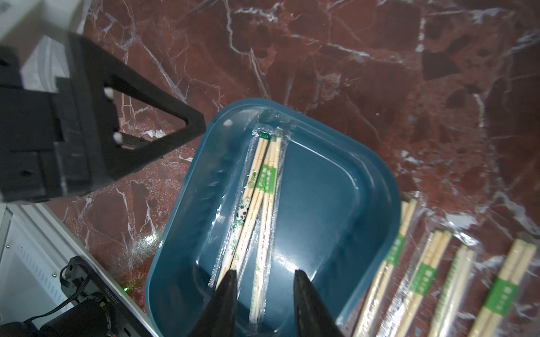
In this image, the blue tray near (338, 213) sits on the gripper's right.
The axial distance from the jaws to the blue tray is four inches.
